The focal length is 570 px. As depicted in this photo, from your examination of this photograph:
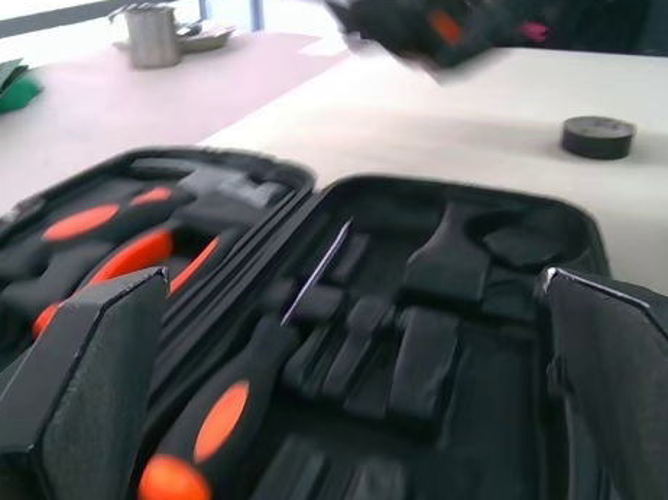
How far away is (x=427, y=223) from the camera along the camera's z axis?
0.306m

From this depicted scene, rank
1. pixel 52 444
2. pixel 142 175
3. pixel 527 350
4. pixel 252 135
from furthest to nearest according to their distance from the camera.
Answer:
pixel 252 135, pixel 142 175, pixel 527 350, pixel 52 444

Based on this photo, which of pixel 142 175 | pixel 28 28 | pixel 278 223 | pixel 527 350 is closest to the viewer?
pixel 527 350

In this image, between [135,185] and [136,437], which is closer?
[136,437]

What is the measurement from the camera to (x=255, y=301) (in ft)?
0.762

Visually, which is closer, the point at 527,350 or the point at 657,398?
the point at 657,398

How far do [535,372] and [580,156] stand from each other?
27.1 cm

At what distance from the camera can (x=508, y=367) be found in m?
0.217

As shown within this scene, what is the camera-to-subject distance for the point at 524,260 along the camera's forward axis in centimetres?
26.9

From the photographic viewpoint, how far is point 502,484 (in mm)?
172

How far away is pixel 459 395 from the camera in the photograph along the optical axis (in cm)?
20.7

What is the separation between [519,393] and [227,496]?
0.108 meters

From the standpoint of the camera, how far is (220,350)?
207mm

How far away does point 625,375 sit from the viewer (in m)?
0.079

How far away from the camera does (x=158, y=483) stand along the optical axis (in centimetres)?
15.8

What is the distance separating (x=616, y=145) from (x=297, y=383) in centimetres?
34.1

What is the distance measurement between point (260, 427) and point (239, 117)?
0.383m

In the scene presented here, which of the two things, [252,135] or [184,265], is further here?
[252,135]

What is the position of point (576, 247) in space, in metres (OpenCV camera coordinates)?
(0.114, -0.001, 0.273)

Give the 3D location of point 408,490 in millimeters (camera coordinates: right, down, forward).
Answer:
(21, 68, 162)

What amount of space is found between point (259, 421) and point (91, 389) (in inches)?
4.85

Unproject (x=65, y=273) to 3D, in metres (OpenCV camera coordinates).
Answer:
(-0.116, 0.010, 0.243)
